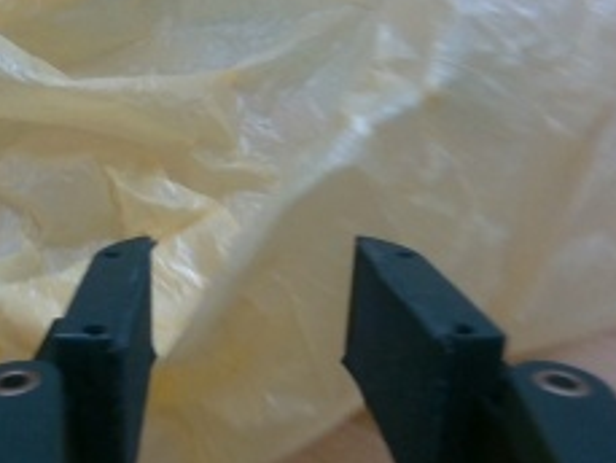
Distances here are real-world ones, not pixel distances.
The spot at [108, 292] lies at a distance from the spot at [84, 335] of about 0.013 meters.
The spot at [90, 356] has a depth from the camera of 0.070 meters.
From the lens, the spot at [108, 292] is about 0.083 meters away.
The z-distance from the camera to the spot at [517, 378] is 0.076 meters.
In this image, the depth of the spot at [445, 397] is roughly 0.078 meters.
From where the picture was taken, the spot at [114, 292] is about 0.083 meters away.
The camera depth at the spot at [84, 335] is 0.071 meters.
